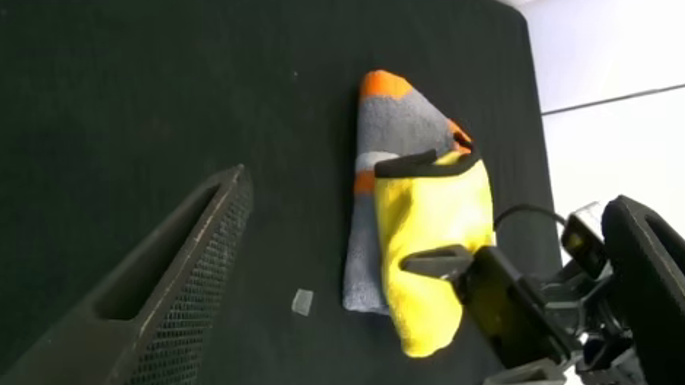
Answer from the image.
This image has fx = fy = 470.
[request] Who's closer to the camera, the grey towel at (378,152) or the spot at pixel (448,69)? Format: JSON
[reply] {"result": "grey towel at (378,152)"}
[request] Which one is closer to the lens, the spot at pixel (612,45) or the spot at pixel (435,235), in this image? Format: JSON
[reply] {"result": "spot at pixel (435,235)"}
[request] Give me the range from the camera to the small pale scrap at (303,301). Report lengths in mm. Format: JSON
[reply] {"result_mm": 325}
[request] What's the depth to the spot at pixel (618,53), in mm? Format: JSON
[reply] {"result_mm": 779}
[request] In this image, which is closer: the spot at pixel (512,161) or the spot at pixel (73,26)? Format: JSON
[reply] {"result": "spot at pixel (73,26)"}
